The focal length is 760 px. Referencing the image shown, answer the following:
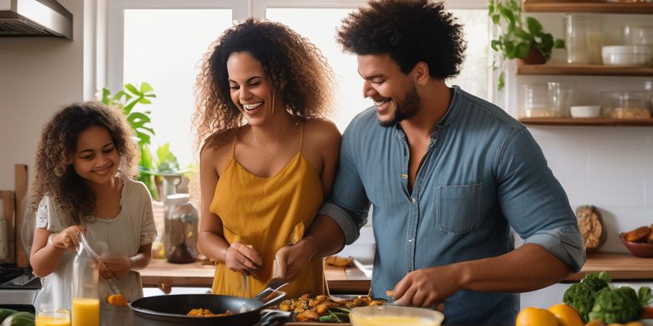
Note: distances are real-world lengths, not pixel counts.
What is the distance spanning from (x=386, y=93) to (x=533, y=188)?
0.48 meters

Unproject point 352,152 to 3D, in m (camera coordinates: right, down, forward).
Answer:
(0.08, -0.03, 2.39)

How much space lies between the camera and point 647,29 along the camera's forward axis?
4.01 metres

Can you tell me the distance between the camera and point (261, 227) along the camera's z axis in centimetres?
241

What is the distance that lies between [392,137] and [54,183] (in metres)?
1.17

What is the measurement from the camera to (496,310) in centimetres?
222

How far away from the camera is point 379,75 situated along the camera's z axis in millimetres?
2186

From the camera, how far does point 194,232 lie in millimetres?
3757

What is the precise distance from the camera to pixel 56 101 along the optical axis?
3.99 meters

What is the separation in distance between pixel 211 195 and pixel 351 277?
3.65 ft

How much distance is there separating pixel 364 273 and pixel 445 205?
1.49m

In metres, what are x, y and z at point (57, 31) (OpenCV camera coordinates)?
(-1.33, -0.65, 3.73)

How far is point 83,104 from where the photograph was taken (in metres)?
2.70

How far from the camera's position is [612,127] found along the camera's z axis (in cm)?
415

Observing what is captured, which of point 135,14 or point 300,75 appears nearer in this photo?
point 300,75

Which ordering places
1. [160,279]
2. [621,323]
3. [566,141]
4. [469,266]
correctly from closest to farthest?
[621,323]
[469,266]
[160,279]
[566,141]

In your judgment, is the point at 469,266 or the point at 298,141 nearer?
the point at 469,266

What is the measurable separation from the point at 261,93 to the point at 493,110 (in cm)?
70

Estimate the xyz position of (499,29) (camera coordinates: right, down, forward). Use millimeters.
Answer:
(958, -742, 4234)

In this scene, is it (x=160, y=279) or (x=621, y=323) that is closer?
(x=621, y=323)

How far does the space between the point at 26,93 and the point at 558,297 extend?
9.49 ft

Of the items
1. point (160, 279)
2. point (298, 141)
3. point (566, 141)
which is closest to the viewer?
point (298, 141)

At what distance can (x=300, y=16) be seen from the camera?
14.0 feet
